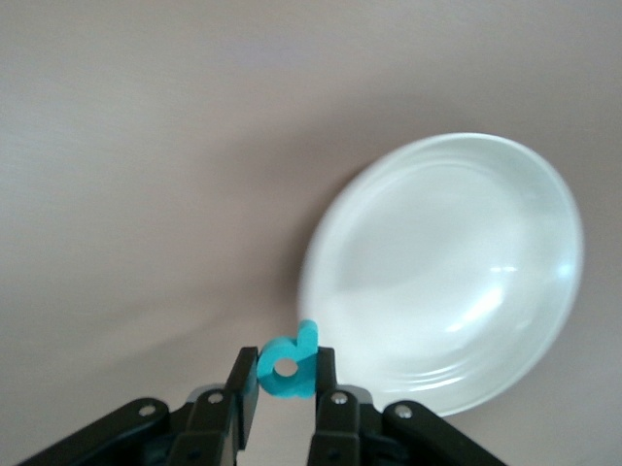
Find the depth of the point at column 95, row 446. 9.6 centimeters
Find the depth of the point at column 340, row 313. 25.0 centimeters
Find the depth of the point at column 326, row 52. 21.9 centimeters
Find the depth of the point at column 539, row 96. 25.4 centimeters
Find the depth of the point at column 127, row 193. 21.4 centimeters
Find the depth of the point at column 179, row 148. 21.4 centimeters
